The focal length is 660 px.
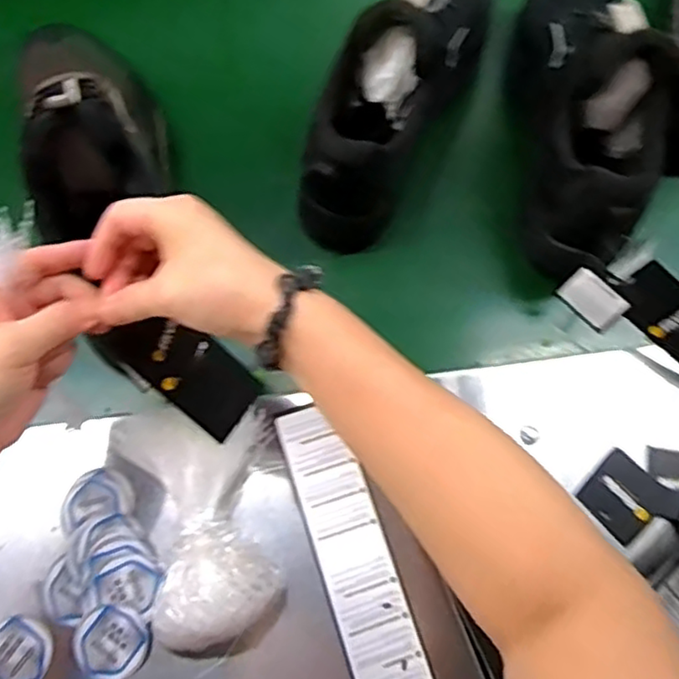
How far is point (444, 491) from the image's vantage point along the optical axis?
33.3cm

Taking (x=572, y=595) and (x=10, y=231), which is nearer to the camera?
(x=572, y=595)

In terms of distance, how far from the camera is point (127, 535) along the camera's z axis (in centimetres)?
47.0

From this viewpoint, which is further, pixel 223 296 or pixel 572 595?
pixel 223 296

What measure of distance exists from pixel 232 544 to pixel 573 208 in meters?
0.35

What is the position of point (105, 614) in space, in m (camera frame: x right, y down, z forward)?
(-0.159, 0.186, 0.453)

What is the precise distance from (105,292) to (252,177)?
0.874ft

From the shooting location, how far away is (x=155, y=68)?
0.64 meters

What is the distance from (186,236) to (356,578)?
0.27 metres

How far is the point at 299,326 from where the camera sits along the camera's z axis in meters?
0.34

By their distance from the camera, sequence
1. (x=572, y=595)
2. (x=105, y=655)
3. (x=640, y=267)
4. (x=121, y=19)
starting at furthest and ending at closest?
1. (x=121, y=19)
2. (x=640, y=267)
3. (x=105, y=655)
4. (x=572, y=595)

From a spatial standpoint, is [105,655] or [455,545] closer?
[455,545]

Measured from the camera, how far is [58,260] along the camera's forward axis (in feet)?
1.28

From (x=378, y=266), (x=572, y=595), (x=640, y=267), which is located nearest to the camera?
(x=572, y=595)

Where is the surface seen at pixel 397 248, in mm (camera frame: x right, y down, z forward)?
(51, -82, 591)

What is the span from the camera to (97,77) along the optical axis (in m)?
0.53

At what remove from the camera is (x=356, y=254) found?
578 millimetres

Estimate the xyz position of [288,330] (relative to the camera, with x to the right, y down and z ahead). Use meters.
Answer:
(-0.026, -0.005, 0.341)

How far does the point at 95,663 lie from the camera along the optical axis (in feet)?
1.47

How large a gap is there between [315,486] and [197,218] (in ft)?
0.74

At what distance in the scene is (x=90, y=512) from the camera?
47.7 cm

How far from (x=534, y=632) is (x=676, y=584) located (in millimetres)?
227

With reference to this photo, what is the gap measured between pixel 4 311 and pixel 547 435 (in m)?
0.40
